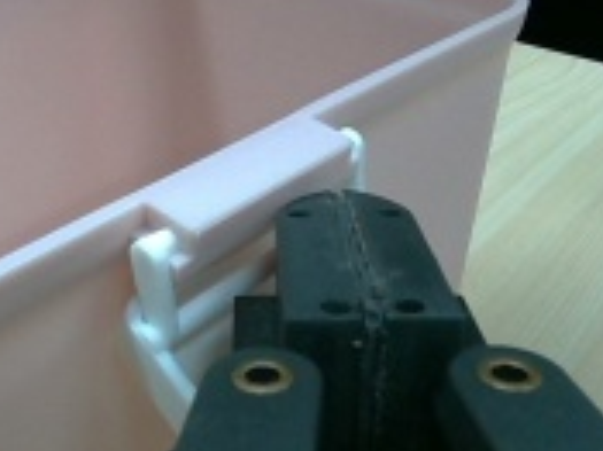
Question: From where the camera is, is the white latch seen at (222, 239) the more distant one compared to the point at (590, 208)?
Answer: No.

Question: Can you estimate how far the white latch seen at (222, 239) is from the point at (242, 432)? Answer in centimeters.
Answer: 2.5 cm.

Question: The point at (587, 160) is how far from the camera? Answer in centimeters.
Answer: 37.4 cm.

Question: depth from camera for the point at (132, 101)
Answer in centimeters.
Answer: 28.0 cm.

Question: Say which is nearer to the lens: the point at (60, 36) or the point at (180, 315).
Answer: The point at (180, 315).

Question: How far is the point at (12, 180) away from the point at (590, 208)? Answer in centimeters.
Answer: 24.4 cm.

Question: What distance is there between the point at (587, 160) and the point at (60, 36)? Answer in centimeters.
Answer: 25.7 cm.

